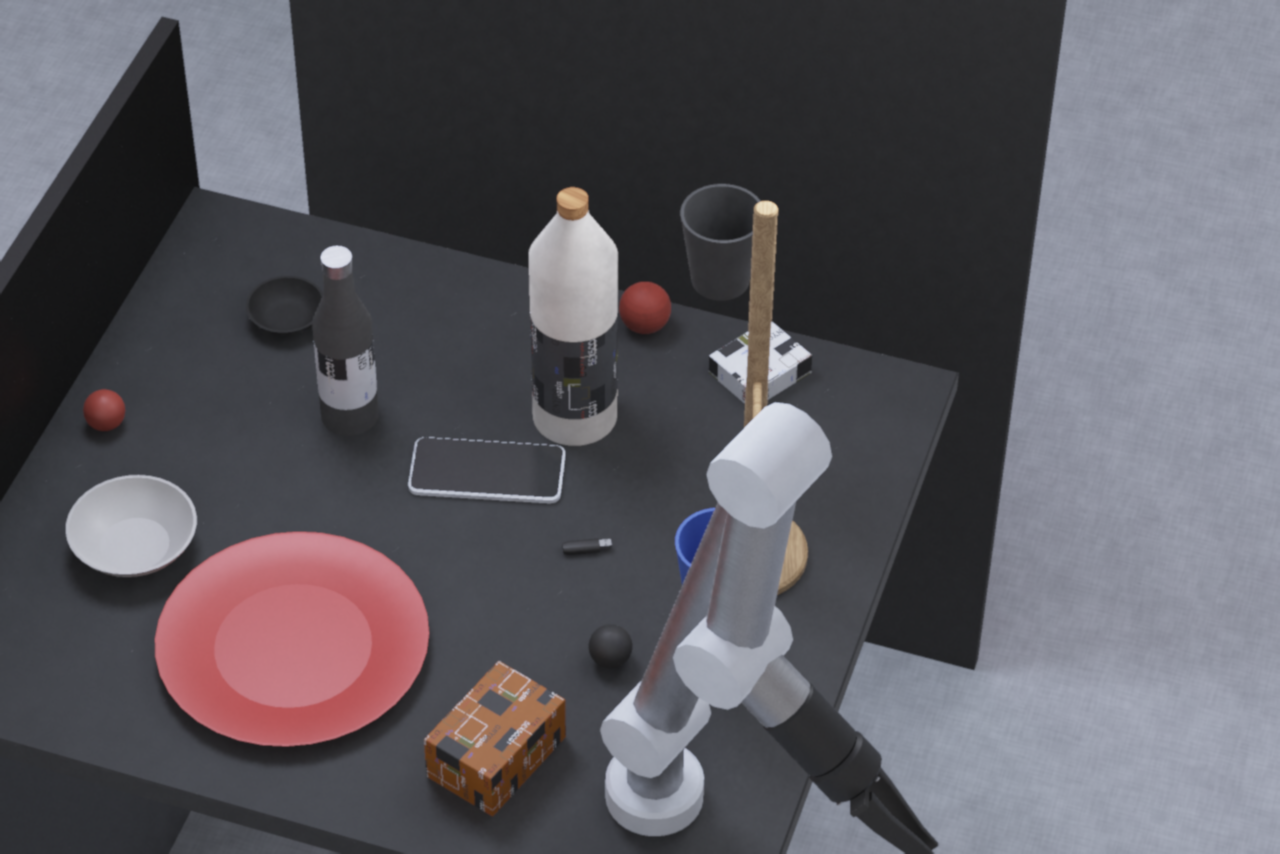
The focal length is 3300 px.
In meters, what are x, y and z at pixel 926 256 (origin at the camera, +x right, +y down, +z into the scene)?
(0.333, -0.198, 3.826)

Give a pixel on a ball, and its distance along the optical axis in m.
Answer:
[104, 410], 3.380 m

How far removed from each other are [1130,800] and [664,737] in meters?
1.382

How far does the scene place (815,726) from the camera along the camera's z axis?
278.4cm

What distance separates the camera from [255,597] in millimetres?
3258

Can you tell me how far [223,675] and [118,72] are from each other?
2.123 meters

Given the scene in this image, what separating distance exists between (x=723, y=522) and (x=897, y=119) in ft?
3.593

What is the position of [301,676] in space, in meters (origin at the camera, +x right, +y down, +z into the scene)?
(-0.328, 0.242, 3.192)

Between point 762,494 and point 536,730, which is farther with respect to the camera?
point 536,730

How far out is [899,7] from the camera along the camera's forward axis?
3.570 metres

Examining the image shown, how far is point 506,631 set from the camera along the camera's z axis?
323.7cm

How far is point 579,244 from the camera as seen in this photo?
10.550 feet

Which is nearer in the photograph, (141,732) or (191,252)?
(141,732)

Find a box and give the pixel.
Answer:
(782, 363)

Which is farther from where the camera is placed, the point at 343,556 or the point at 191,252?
the point at 191,252

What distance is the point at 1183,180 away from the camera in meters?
4.974

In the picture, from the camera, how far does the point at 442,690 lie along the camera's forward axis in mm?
3187

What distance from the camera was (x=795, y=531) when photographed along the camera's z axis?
10.852 feet

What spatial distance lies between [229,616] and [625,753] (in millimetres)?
469
